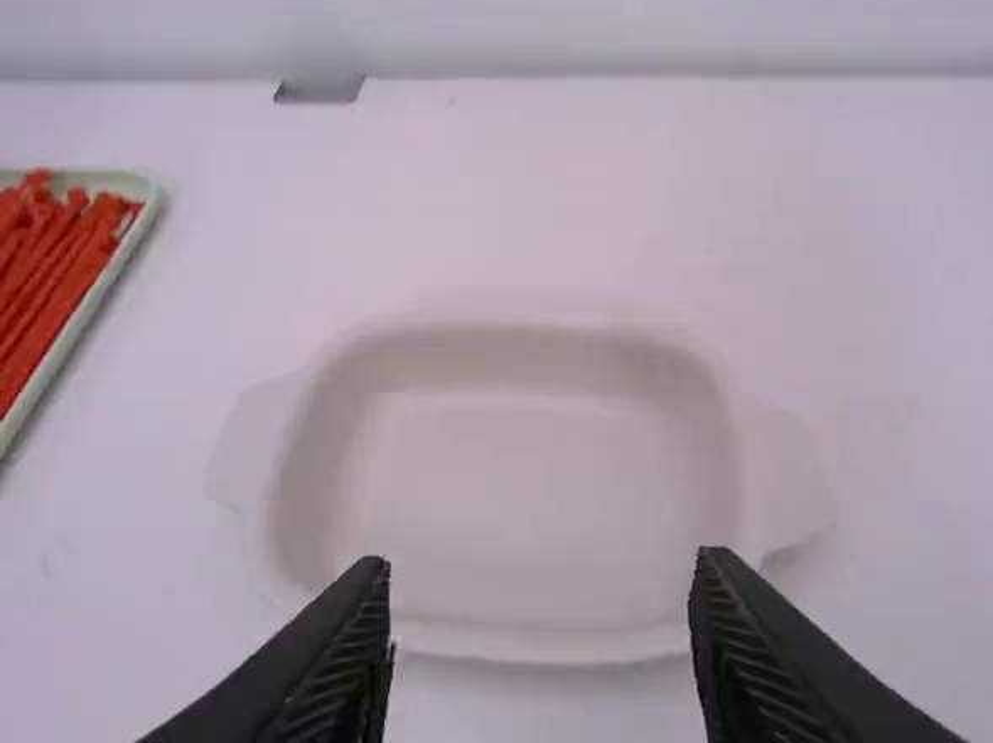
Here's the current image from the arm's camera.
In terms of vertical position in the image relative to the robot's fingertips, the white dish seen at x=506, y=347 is further up.
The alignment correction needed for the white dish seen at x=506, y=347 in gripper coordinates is 1.8 cm to the left and 6.4 cm down.
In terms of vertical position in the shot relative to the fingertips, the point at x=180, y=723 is further down.
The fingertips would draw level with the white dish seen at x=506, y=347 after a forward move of 20.9 cm.
